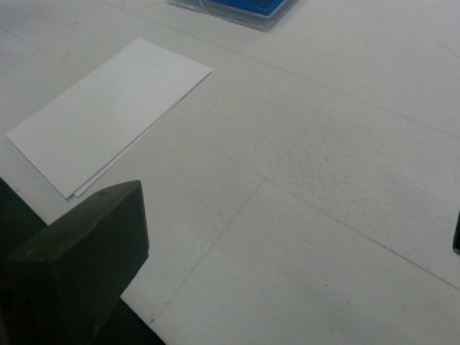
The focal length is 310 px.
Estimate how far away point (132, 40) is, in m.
0.315
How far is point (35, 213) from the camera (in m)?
0.219
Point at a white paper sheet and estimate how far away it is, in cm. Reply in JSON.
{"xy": [74, 138], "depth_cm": 25.2}
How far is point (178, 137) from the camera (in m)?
0.237
